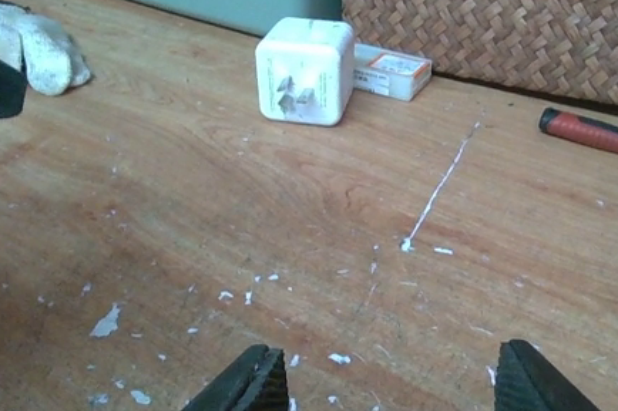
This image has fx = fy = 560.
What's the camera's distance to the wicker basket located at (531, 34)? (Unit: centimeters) About 41.0 centimeters.
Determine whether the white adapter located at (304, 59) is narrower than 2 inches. No.
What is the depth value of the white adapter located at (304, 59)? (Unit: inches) About 14.0 inches.
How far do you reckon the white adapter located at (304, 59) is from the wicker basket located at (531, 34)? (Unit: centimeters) About 17.3 centimeters.
